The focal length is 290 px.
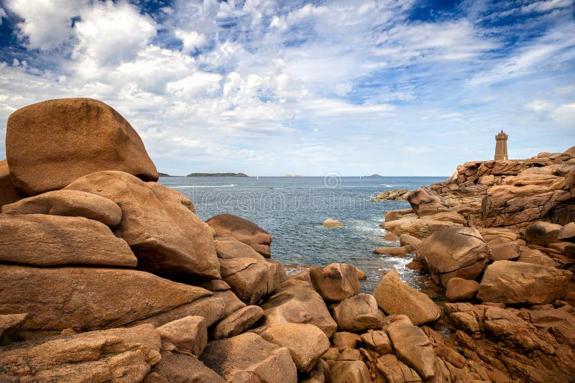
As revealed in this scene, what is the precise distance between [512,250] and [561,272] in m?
3.14

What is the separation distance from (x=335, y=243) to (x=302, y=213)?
77.8ft

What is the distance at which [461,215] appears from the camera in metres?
34.3

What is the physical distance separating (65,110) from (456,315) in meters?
16.8

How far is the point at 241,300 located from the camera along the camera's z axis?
10.2 m

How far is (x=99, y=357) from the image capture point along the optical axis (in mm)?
4559

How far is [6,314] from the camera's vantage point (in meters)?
5.32

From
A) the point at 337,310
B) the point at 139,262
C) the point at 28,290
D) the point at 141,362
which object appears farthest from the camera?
the point at 337,310

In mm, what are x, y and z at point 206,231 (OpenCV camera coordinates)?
(-2804, 1396, 10062)

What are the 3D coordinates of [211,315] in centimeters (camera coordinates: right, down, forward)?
(-210, 343, 804)

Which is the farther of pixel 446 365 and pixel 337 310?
pixel 337 310

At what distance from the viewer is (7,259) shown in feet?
18.5

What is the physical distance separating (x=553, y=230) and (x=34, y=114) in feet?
85.8

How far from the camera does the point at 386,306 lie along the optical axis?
43.5 feet

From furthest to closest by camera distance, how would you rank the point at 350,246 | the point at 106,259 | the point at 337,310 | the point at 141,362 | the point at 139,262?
1. the point at 350,246
2. the point at 337,310
3. the point at 139,262
4. the point at 106,259
5. the point at 141,362

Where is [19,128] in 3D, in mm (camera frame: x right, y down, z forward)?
(-8780, -2051, 9516)

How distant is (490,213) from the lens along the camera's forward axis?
26.4m

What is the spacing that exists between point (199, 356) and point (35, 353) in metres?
3.13

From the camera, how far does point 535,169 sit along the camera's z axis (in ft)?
107

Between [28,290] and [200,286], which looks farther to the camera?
[200,286]

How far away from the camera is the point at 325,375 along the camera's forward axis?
886 centimetres

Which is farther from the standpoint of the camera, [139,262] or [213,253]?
[213,253]

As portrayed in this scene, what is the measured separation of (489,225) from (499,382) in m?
20.5
